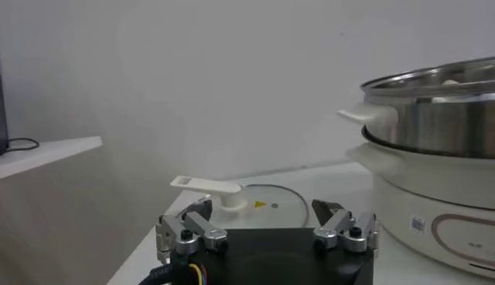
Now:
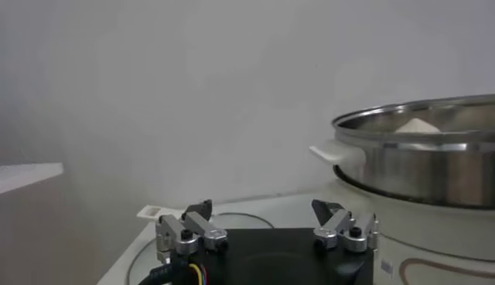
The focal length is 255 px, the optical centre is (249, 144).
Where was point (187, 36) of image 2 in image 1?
[210, 11]
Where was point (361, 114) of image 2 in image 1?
[391, 79]
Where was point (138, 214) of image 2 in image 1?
[171, 184]
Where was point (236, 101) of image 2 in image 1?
[260, 75]
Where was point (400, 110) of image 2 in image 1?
[433, 73]
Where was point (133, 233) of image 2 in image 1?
[166, 206]
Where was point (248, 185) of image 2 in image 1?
[274, 158]
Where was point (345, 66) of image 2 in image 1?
[373, 33]
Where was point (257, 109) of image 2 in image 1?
[281, 82]
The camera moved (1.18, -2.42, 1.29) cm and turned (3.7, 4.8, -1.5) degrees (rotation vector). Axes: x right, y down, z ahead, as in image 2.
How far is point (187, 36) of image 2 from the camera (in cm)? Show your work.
Match in image 1: (210, 11)
Lens distortion: small
Corrected for the turn = (210, 11) rotated by (-3.7, -4.8, 1.5) degrees = (193, 28)
Disparity in y = 28 - 36 = -8 px, too small to triangulate
Depth ≈ 60.9 cm
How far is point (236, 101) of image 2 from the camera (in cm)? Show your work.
Match in image 1: (260, 75)
Lens distortion: small
Corrected for the turn = (260, 75) rotated by (-3.7, -4.8, 1.5) degrees = (240, 92)
Disparity in y = 92 - 101 = -9 px, too small to triangulate
Depth ≈ 64.2 cm
